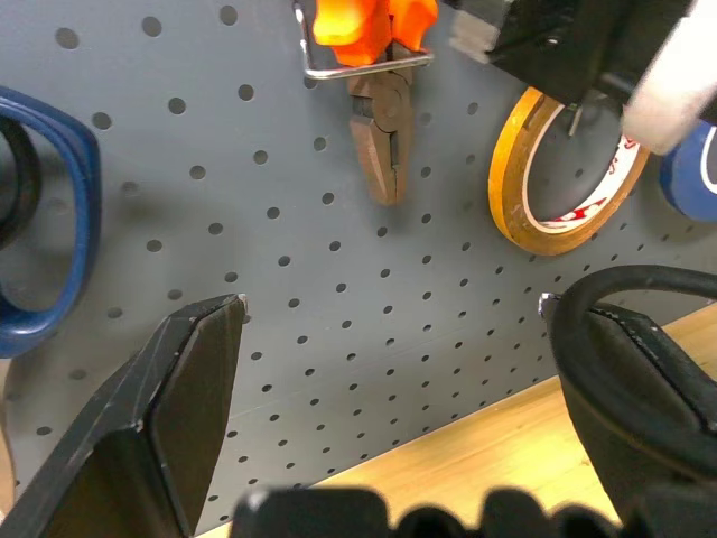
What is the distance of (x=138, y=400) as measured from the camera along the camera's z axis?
65 millimetres

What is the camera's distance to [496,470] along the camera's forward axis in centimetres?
29.5

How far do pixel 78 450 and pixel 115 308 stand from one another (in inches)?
5.90

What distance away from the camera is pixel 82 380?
7.99 inches

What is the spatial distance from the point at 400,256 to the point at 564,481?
0.631ft

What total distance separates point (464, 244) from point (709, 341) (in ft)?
0.763

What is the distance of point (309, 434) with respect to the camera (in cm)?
28.8

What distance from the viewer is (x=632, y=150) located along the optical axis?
9.86 inches

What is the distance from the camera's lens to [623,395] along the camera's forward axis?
0.076 m

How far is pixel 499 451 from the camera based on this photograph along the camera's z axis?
30.4cm

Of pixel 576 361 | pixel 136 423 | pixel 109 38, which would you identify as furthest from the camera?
pixel 109 38

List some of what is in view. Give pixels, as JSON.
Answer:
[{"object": "wire hook", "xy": [382, 67]}]

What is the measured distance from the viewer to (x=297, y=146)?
0.620 ft

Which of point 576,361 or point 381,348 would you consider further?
point 381,348

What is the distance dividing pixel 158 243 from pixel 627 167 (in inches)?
10.00

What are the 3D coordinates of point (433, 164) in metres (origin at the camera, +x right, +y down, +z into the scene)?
(0.037, -0.053, 0.218)

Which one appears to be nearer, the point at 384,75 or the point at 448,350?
the point at 384,75

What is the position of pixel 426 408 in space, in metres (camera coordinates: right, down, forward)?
(0.050, 0.102, 0.326)
